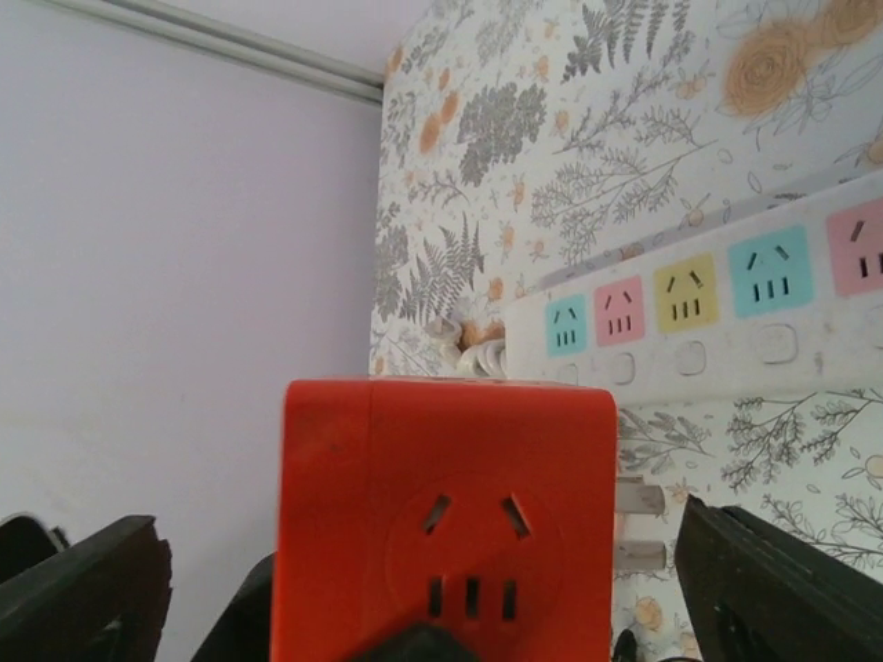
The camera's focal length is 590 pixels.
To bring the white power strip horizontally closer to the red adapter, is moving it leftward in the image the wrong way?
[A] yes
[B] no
B
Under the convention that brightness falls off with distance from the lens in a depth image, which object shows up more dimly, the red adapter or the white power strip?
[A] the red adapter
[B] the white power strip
B
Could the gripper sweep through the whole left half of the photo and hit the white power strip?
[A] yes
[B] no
B
